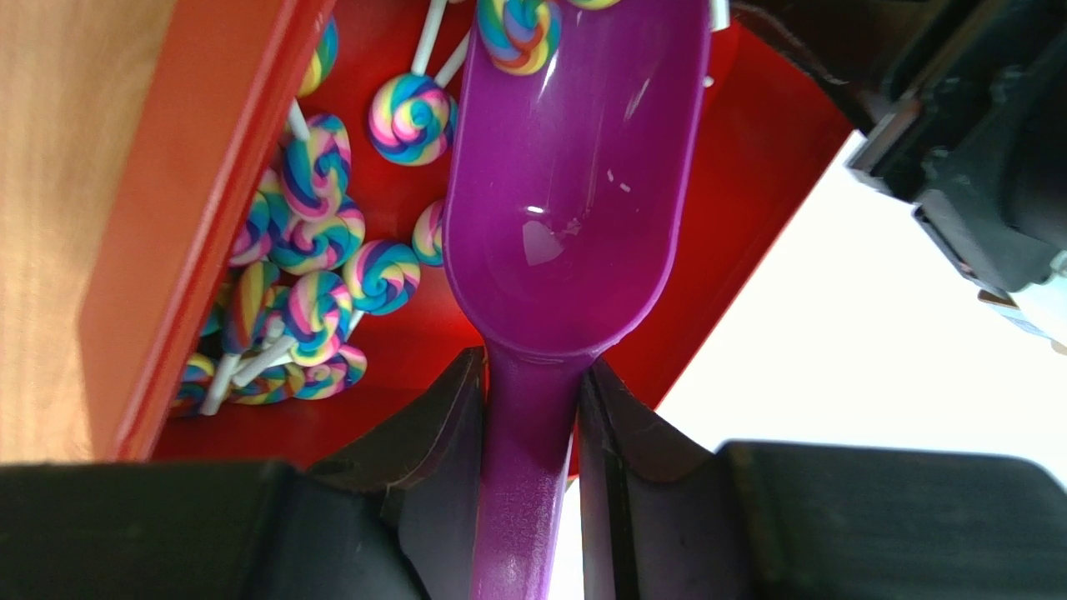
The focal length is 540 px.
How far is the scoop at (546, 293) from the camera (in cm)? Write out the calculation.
True size ≈ 4.5 cm
Endpoints: (448, 280), (651, 308)
Size in pixels = sqrt((651 - 448)^2 + (308 - 280)^2) = 205 px
Depth = focal length * true size / size in pixels = 540 * 4.5 / 205 = 11.9 cm
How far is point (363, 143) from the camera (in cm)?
17.7
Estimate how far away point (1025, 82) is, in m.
0.12
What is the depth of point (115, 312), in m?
0.13
